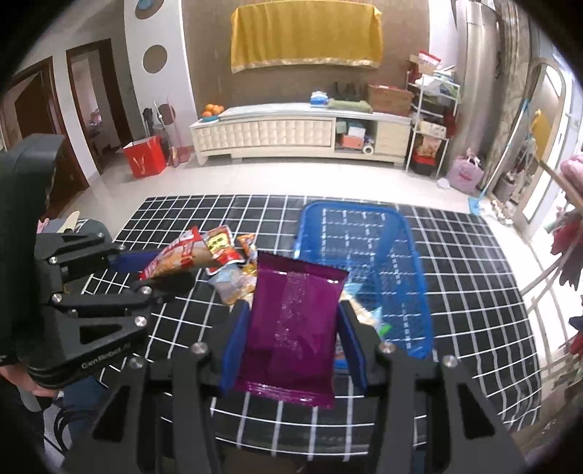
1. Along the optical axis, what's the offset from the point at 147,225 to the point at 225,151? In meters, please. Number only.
1.092
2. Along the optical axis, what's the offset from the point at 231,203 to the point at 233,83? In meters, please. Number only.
0.905
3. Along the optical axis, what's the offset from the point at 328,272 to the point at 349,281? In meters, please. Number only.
0.294
